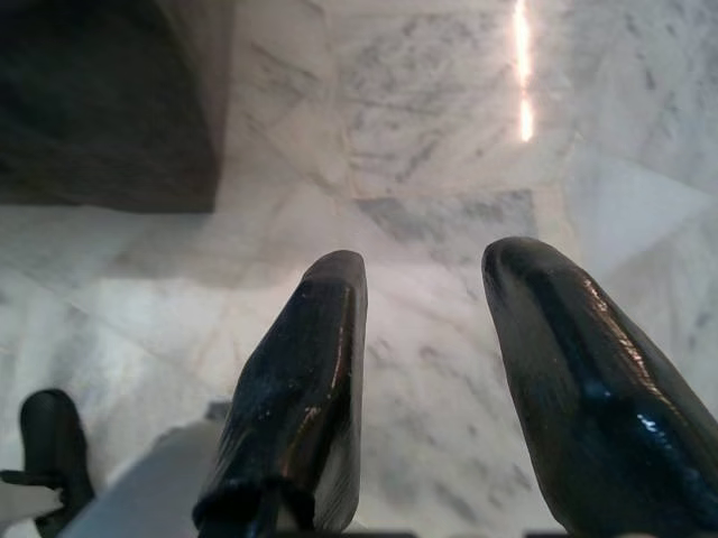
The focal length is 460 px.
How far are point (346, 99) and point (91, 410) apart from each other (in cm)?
59.2

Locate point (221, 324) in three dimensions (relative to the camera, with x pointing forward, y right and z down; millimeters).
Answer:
(647, -201, 84)

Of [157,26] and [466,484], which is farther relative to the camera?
[466,484]

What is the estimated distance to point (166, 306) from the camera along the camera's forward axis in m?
0.644

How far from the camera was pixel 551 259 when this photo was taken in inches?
3.13

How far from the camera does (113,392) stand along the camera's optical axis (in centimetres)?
61.9

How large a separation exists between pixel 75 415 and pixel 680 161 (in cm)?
103.1

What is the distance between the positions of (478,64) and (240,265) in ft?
1.694

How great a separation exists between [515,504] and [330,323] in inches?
27.28

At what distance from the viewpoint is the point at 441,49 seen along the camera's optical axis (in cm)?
76.2

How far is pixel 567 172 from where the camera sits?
746mm

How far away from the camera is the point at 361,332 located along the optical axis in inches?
2.87

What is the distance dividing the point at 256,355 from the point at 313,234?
0.624m

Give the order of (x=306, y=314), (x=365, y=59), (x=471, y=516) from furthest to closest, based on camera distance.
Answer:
1. (x=365, y=59)
2. (x=471, y=516)
3. (x=306, y=314)

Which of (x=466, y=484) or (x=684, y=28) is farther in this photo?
(x=684, y=28)

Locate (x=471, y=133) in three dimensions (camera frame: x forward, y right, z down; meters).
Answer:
(0.738, 0.179, -0.215)

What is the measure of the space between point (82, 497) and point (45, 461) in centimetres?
6.6

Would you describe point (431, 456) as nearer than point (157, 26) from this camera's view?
No

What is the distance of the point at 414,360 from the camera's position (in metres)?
0.664

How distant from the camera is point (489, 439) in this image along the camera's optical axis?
2.133 ft

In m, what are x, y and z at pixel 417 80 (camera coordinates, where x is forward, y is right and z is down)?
(0.747, 0.092, -0.307)

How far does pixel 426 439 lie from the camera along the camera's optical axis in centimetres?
64.3

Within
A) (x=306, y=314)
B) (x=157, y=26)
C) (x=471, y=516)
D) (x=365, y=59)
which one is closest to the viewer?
(x=306, y=314)
